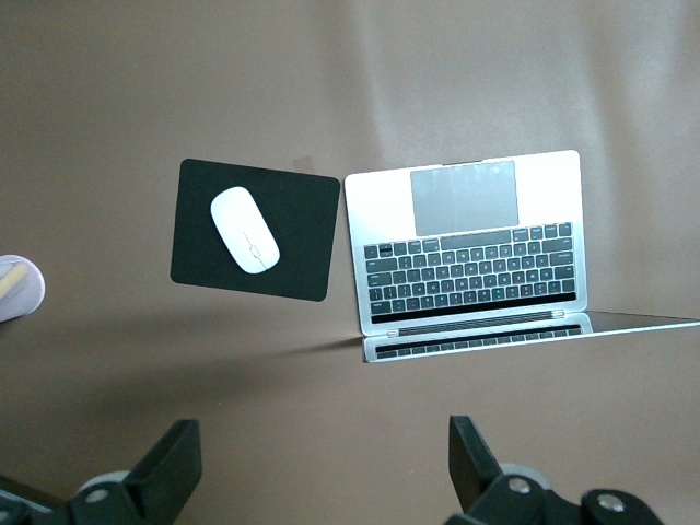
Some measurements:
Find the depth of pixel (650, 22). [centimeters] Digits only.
52.9
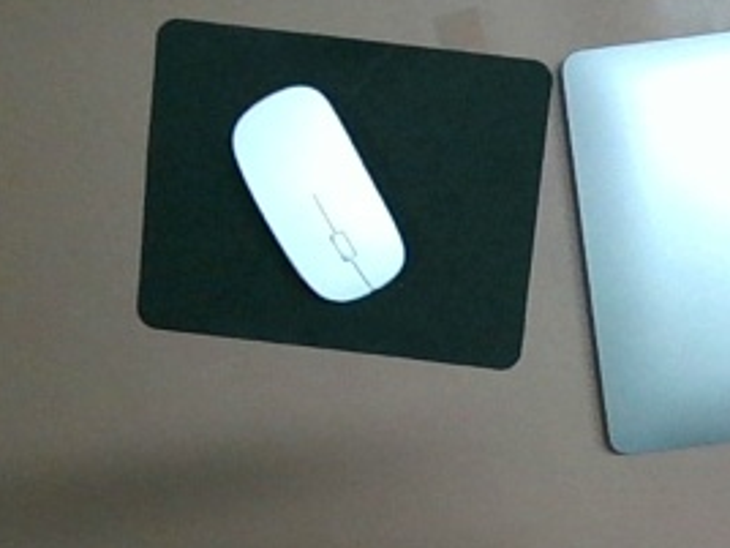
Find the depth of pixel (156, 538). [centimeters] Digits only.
60.0
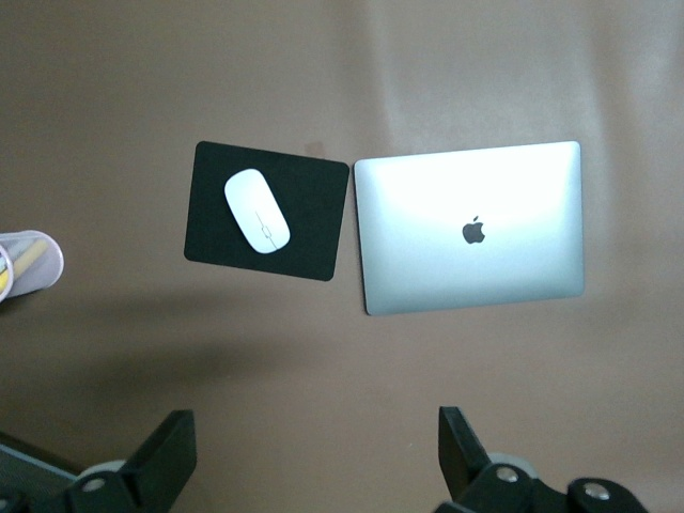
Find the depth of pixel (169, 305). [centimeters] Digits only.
57.2
